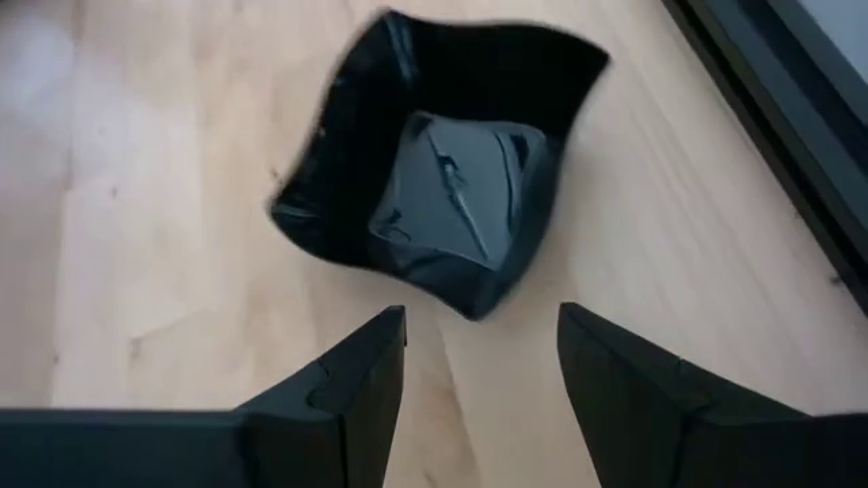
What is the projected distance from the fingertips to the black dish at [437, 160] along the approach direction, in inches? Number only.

2

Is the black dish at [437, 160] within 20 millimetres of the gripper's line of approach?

no

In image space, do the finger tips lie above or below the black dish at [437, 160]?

below

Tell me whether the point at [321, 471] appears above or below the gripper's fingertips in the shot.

below

